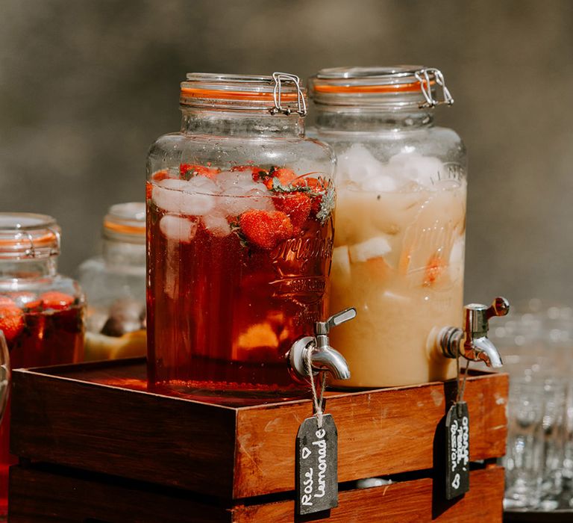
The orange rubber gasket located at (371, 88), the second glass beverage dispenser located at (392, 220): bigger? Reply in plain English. Size-wise, of the orange rubber gasket located at (371, 88) and the second glass beverage dispenser located at (392, 220), the bigger one is the second glass beverage dispenser.
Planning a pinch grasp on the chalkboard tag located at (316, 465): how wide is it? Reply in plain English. The chalkboard tag located at (316, 465) measures 0.1 feet across.
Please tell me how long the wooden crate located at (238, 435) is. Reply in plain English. Lengthwise, the wooden crate located at (238, 435) comes in at around 1.4 feet.
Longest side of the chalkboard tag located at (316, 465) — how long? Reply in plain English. End to end, the chalkboard tag located at (316, 465) spans about 0.3 feet.
